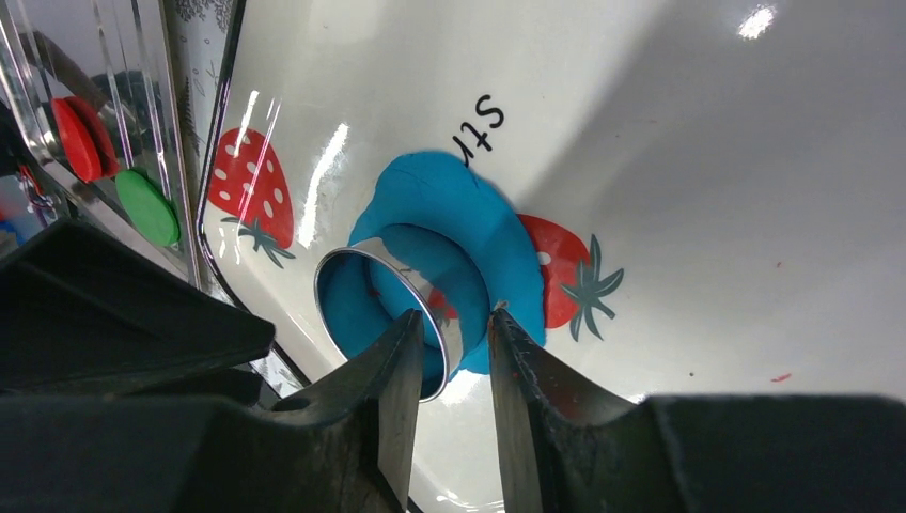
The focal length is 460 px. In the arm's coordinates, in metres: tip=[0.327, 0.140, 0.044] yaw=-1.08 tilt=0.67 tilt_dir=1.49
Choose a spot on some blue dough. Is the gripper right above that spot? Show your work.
Blue dough: at (432, 195)
Going straight down, the gripper lands at: (510, 268)
Offset right in the image ≈ -0.035 m
Offset up in the image ≈ 0.022 m
Image right, in the arm's axes = (cos(yaw), sin(yaw)) = (cos(-1.08), sin(-1.08)) = (0.471, -0.882)
Image up, in the arm's axes = (-sin(yaw), cos(yaw)) = (0.882, 0.471)
Move = offset right × image right + offset up × image up = -0.035 × (0.471, -0.882) + 0.022 × (0.882, 0.471) = (0.003, 0.041) m
New position = tip + move = (0.327, 0.140) + (0.003, 0.041) = (0.330, 0.181) m
Distance to move = √(0.003² + 0.041²) = 0.041 m
Lined up (within 0.02 m)? 0.041 ≥ 0.02, so no
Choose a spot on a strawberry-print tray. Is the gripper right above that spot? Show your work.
Strawberry-print tray: at (681, 134)
Going straight down, the gripper lands at: (510, 268)
Offset right in the image ≈ 0.049 m
Offset up in the image ≈ 0.058 m
Image right, in the arm's axes = (cos(yaw), sin(yaw)) = (cos(-1.08), sin(-1.08)) = (0.471, -0.882)
Image up, in the arm's axes = (-sin(yaw), cos(yaw)) = (0.882, 0.471)
Move = offset right × image right + offset up × image up = 0.049 × (0.471, -0.882) + 0.058 × (0.882, 0.471) = (0.074, -0.016) m
New position = tip + move = (0.327, 0.140) + (0.074, -0.016) = (0.401, 0.124) m
Distance to move = √(0.074² + (-0.016)²) = 0.076 m
Lined up (within 0.02 m)? 0.076 ≥ 0.02, so no
